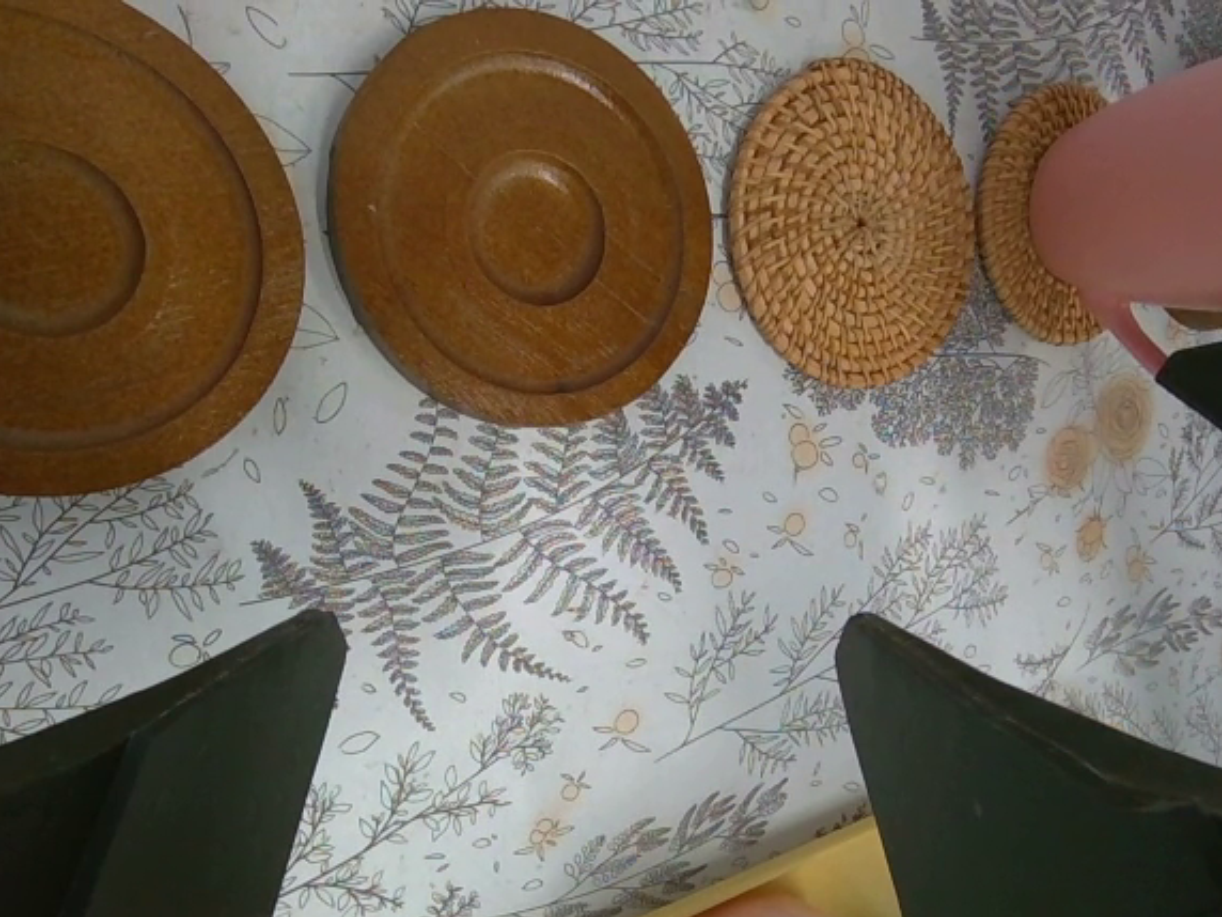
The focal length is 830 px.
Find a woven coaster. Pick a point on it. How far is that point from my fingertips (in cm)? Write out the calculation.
Where the fingertips would meet: at (586, 628), depth ≈ 14.9 cm
Woven coaster: at (851, 201), depth ≈ 27.5 cm
Forward = object depth - fingertip depth = 27.5 - 14.9 = 12.6 cm
Right of the fingertips ≈ 8.5 cm
Down from the fingertips ≈ -12.6 cm
Straight-line distance = √(forward² + right² + down²) = √(12.6² + 8.5² + (-12.6)²) = 19.7 cm
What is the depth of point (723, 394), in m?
0.267
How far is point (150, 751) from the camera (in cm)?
8.7
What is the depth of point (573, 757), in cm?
25.6
